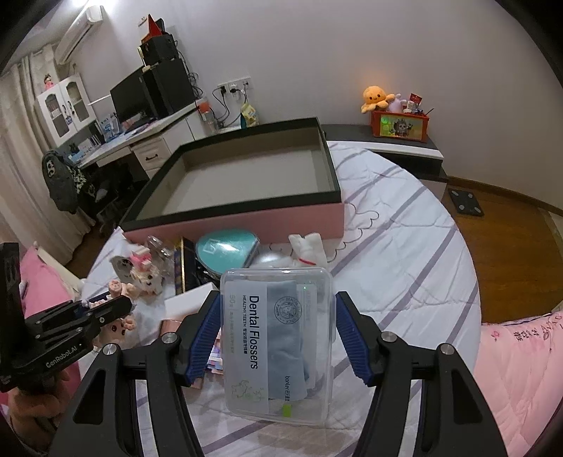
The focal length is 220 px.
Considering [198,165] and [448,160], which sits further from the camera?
[448,160]

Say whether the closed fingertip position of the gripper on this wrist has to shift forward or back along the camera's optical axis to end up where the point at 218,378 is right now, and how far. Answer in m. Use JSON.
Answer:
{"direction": "forward", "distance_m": 0.021}

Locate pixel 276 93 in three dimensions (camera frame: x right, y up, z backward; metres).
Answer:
(-0.007, 0.943, -1.156)

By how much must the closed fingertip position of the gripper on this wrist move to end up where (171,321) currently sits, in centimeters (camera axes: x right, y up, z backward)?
(-8.9, -3.1, -2.7)

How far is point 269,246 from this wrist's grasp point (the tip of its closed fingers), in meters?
0.115

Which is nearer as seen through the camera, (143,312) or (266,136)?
(143,312)

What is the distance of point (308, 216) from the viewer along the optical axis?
20.8 centimetres

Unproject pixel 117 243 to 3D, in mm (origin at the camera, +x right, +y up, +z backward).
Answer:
(-280, -3, -306)

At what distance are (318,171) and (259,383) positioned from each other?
0.288m

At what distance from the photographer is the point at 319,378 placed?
8.9cm

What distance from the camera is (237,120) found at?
1.344 metres

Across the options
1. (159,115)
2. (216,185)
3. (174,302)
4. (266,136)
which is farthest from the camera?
(159,115)

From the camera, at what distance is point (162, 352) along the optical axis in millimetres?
63

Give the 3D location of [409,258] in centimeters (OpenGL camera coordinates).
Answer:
(13.2, -1.8, -18.7)

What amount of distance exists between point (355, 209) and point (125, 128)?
7.367 ft

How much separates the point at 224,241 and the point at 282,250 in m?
0.062

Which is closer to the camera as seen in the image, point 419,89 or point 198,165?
point 198,165

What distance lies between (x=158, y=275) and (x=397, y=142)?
121.5cm

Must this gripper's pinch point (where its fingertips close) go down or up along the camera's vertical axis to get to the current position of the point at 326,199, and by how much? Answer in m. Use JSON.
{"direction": "up", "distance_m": 0.074}

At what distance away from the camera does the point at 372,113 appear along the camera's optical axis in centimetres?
94.2

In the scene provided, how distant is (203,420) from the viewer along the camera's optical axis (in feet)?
0.408

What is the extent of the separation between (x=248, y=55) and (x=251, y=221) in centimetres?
136.8

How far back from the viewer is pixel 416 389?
109 mm

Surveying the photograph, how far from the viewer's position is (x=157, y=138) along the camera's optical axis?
98.1 cm

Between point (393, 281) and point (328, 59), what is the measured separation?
132.4cm

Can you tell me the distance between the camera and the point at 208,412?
0.129 m

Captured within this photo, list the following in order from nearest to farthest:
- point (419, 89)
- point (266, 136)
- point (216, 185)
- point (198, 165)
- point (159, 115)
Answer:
point (216, 185) < point (266, 136) < point (198, 165) < point (419, 89) < point (159, 115)
